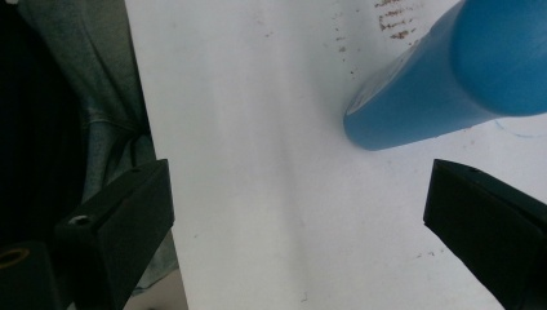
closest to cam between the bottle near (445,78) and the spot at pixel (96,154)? bottle near (445,78)
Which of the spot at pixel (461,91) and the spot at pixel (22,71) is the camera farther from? spot at pixel (22,71)
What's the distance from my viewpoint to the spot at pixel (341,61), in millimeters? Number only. 252
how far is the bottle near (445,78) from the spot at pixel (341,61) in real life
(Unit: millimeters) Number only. 161
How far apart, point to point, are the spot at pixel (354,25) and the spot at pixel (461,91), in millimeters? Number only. 183
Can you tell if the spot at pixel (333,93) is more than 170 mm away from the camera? Yep.
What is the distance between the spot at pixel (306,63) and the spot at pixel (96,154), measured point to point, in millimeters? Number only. 265
